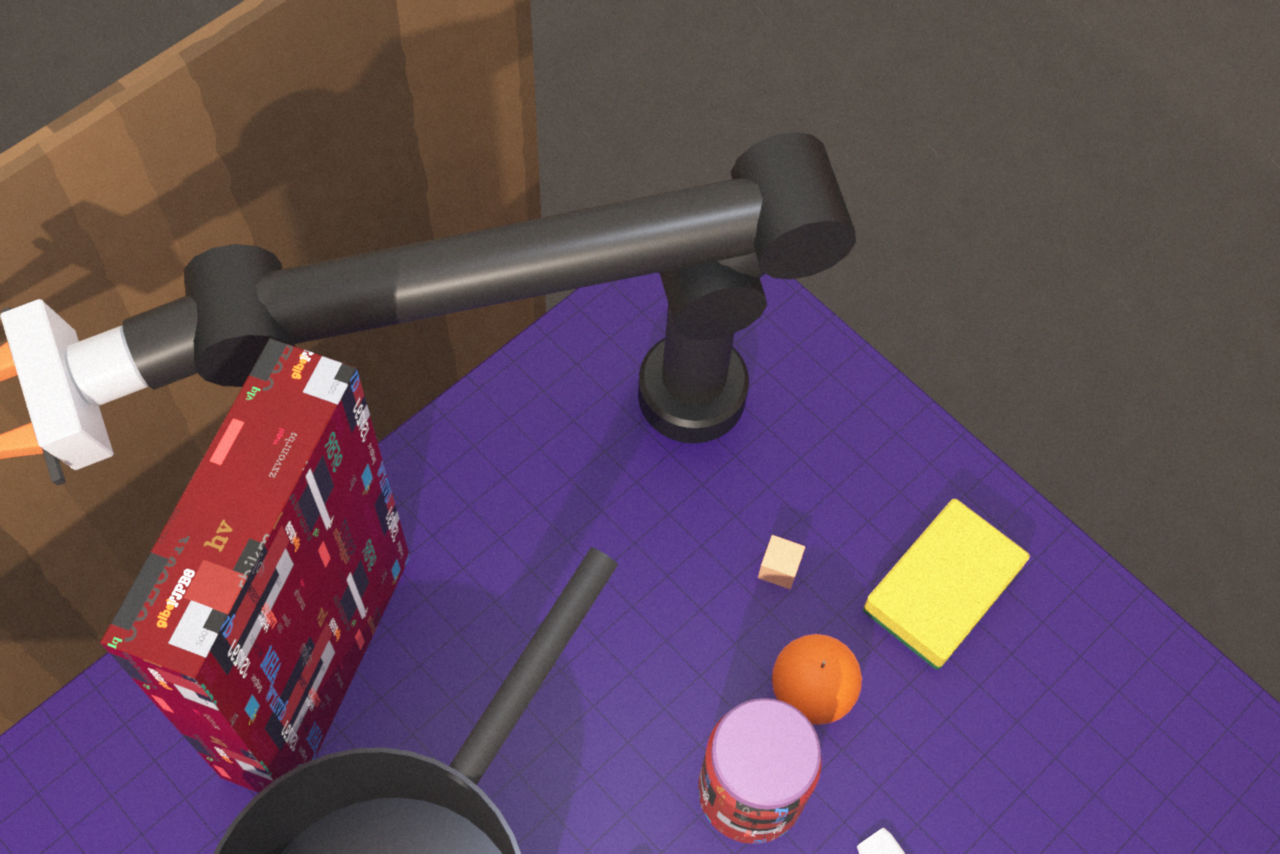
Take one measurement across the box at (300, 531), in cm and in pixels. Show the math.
True size ≈ 23.4 cm
Endpoints: (186, 738), (368, 411)
Size in pixels = √((368 − 186)² + (738 − 411)²) = 374 px
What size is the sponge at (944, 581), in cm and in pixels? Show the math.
True size ≈ 11.3 cm
Endpoints: (898, 639), (991, 525)
Size in pixels = √((991 − 898)² + (639 − 525)²) = 147 px
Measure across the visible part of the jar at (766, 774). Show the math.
True size ≈ 7.2 cm
Endpoints: (707, 745), (809, 796)
Size in pixels = √((809 − 707)² + (796 − 745)²) = 114 px
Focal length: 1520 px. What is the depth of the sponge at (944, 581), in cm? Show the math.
Distance = focal length × true size / size in pixels = 1520 × 11.3 / 147 = 116.8 cm
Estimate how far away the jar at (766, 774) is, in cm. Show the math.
Distance = focal length × true size / size in pixels = 1520 × 7.2 / 114 = 96.0 cm
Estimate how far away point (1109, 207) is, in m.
2.165
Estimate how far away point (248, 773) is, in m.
1.001
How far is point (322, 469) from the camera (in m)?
0.881
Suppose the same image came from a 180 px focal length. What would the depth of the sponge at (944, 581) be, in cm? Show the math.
Distance = focal length × true size / size in pixels = 180 × 11.3 / 147 = 13.8 cm
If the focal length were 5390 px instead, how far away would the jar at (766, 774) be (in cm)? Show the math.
Distance = focal length × true size / size in pixels = 5390 × 7.2 / 114 = 340.4 cm
